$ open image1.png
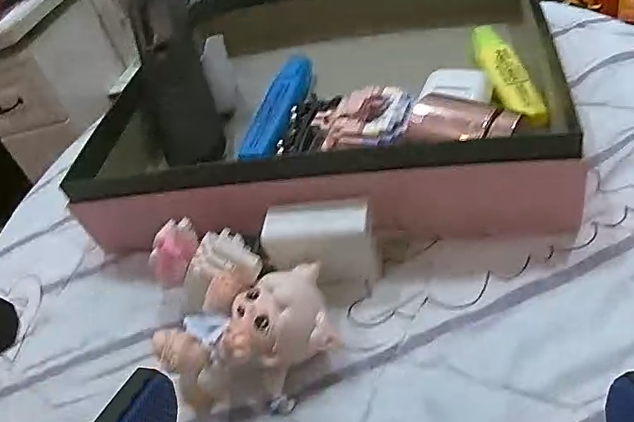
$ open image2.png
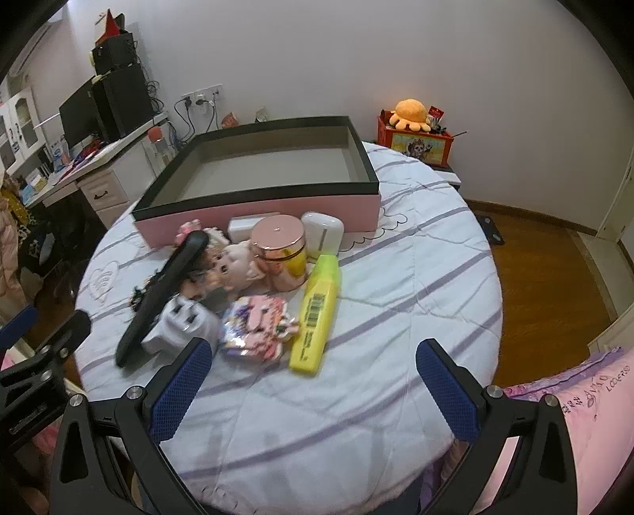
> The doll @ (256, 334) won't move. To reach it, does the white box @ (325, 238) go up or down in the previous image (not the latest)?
down
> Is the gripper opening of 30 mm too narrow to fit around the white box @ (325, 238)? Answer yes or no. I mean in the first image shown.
yes
